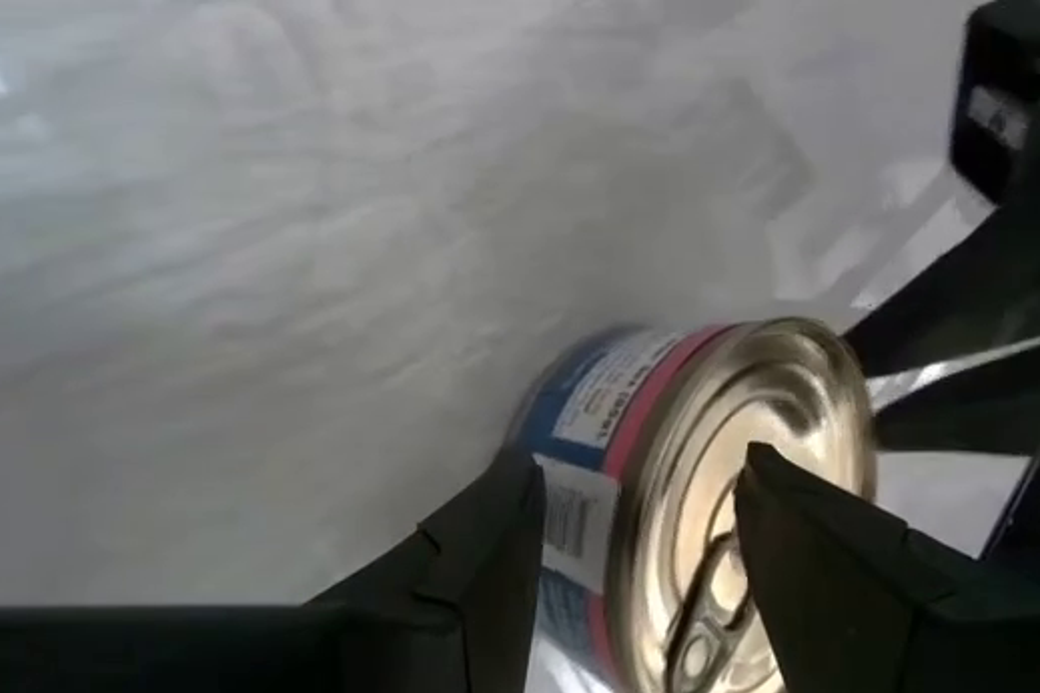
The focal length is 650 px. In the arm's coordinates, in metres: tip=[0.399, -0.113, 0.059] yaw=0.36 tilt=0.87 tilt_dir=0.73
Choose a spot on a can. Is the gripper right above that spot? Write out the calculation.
Can: pixel (648, 409)
Going straight down, the gripper lands at: (637, 479)
Error right in the picture: about 0.003 m
Error up in the picture: about 0.012 m
Picture right, in the arm's axes = (cos(yaw), sin(yaw)) = (cos(0.36), sin(0.36)) = (0.936, 0.352)
Picture up, in the arm's axes = (-sin(yaw), cos(yaw)) = (-0.352, 0.936)
Move = error right * picture right + error up * picture up = 0.003 * (0.936, 0.352) + 0.012 * (-0.352, 0.936) = (-0.001, 0.012) m
New position = tip + move = (0.399, -0.113) + (-0.001, 0.012) = (0.398, -0.101) m
Distance to move = sqrt((-0.001)^2 + 0.012^2) = 0.012 m
Lined up (within 0.02 m)? 0.012 < 0.02, so yes
